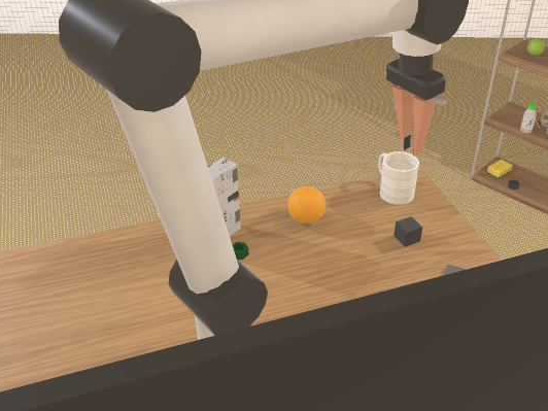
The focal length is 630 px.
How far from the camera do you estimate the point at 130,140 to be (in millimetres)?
695

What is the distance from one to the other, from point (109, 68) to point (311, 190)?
0.76 m

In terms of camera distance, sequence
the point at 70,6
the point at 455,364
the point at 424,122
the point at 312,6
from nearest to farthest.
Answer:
the point at 455,364, the point at 70,6, the point at 312,6, the point at 424,122

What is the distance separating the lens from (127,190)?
105.38 inches

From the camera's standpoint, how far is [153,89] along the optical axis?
0.62 m

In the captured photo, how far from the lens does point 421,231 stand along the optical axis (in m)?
1.26

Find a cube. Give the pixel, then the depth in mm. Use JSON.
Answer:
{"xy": [408, 231], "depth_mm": 1243}

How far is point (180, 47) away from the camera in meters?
0.62

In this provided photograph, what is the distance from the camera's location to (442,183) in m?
2.68

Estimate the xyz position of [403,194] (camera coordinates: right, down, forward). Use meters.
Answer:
(0.284, -0.025, 1.362)

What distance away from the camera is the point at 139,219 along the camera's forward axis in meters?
2.52

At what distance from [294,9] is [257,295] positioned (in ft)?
1.28

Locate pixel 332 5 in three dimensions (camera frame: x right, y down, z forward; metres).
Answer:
(0.070, -0.239, 0.750)

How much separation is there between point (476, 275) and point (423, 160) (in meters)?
2.40

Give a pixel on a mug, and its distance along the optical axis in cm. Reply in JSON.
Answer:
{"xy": [398, 181], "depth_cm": 134.3}

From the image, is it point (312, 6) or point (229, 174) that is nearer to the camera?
point (312, 6)

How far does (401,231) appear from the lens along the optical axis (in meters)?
1.26

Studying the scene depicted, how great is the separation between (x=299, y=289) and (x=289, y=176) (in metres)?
1.59

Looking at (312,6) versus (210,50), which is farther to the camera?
(312,6)
